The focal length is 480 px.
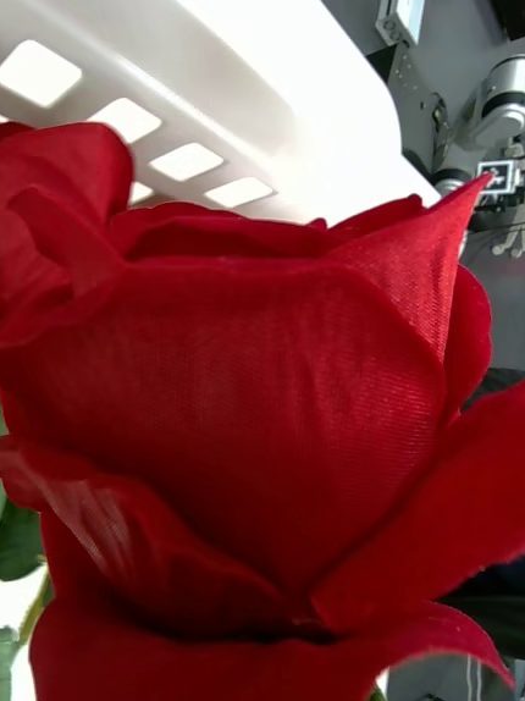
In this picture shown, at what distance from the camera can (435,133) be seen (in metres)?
1.614

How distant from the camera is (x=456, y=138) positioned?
4.994 ft

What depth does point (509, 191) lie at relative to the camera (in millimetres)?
1220

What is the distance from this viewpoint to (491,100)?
130.3 centimetres

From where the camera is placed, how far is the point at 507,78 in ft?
4.121

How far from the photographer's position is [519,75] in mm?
1235
